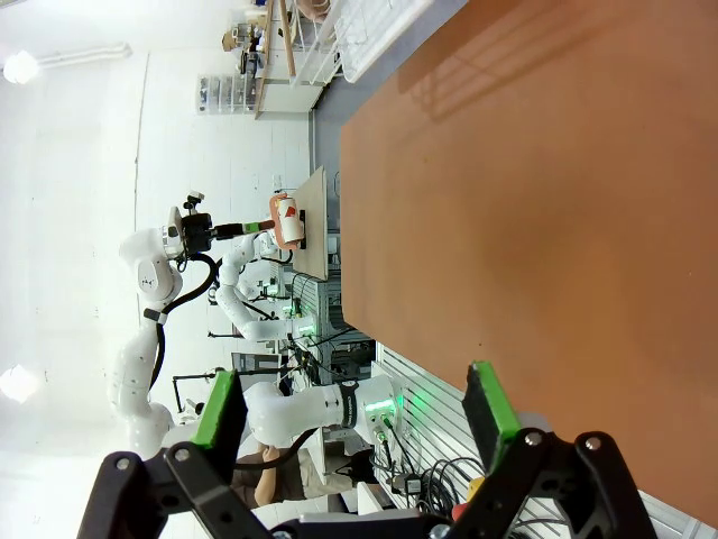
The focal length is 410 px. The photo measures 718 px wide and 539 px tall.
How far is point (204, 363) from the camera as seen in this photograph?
3.461 metres

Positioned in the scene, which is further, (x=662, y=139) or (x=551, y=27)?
(x=551, y=27)

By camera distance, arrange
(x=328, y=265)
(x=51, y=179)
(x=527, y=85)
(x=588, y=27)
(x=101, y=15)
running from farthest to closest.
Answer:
(x=51, y=179) → (x=101, y=15) → (x=328, y=265) → (x=527, y=85) → (x=588, y=27)

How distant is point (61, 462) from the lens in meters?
2.870

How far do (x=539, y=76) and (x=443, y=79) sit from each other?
267mm

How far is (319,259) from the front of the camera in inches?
71.93

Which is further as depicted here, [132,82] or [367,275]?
[132,82]

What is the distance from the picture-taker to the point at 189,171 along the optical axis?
333.4cm

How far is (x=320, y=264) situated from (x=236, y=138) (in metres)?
2.273

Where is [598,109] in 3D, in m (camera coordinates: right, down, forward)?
(0.239, -0.168, 0.334)

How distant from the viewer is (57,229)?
2929mm

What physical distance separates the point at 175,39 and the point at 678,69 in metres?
4.002

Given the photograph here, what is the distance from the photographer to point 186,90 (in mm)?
3263

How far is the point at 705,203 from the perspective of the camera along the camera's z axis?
9.16 inches

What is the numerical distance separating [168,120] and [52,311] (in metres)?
2.052

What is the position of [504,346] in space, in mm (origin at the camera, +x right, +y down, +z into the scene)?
(193, 92, 516)

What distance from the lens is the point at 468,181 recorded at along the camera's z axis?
593 millimetres

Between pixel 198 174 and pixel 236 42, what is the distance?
47.99 inches

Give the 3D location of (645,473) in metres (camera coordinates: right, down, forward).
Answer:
(0.265, 0.181, 0.278)

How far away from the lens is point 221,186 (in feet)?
11.338

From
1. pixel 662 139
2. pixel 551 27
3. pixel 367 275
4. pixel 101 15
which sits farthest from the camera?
pixel 101 15

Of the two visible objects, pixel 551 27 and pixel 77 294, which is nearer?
pixel 551 27

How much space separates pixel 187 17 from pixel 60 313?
286.1 cm
